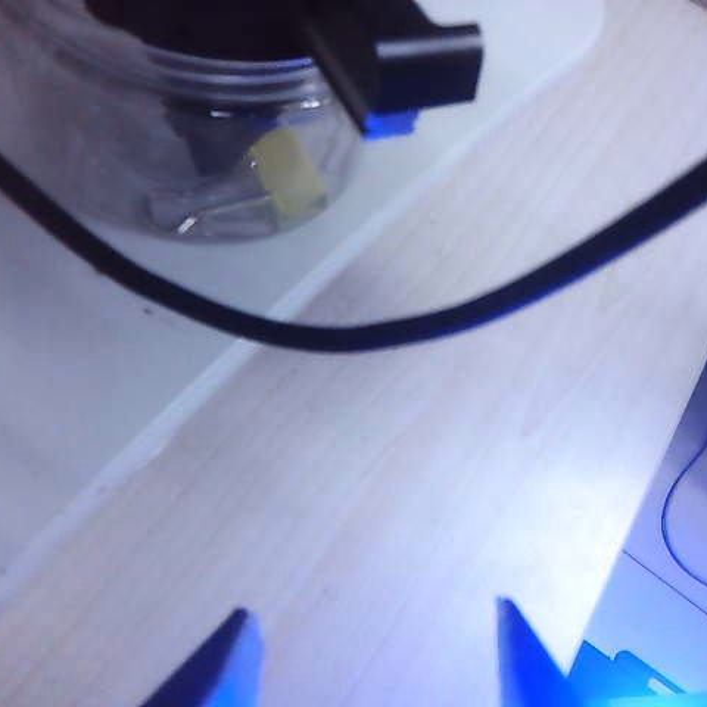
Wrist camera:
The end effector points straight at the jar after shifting 7 centimetres to the left and 4 centimetres up.
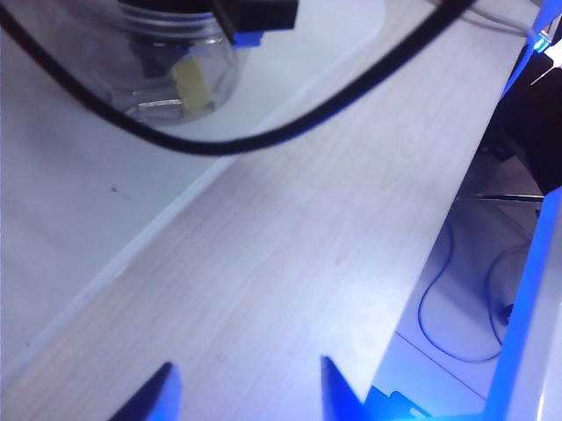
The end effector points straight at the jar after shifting 5 centimetres to the left and 5 centimetres up.
